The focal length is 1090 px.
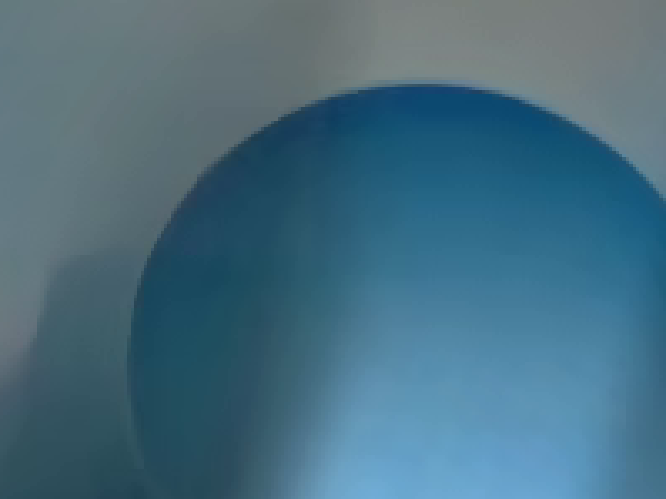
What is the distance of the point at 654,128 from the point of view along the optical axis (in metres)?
0.07

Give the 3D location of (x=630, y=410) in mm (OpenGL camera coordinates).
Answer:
(22, -12, -79)

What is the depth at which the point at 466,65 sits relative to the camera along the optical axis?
0.07 m

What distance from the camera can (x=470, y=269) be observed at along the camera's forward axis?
0.257ft

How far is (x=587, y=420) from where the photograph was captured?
3.14 inches

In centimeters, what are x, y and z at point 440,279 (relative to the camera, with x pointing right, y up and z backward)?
(0.8, -0.2, -7.9)

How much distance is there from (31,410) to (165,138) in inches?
0.92

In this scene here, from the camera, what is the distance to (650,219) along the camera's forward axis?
7.6cm

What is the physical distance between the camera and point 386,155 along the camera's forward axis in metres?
0.08

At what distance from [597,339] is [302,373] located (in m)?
0.02

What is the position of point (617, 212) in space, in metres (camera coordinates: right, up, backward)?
(0.020, 0.003, -0.076)

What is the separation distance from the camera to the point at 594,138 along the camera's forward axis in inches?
2.96

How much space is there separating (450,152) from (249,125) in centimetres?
1.4

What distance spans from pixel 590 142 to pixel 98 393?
4.1 cm

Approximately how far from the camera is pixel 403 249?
0.08 meters

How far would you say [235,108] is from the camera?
0.08 metres
